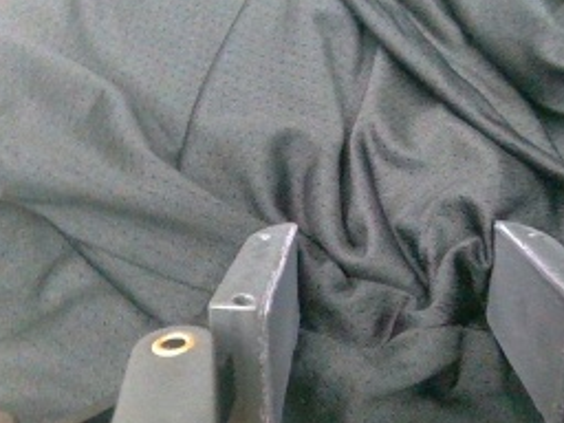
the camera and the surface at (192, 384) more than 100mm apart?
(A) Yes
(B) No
(B) No
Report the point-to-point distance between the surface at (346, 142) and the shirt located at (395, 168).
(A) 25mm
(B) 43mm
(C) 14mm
(C) 14mm
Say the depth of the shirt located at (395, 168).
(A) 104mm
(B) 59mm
(A) 104mm
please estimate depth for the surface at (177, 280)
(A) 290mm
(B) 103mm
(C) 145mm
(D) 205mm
(B) 103mm
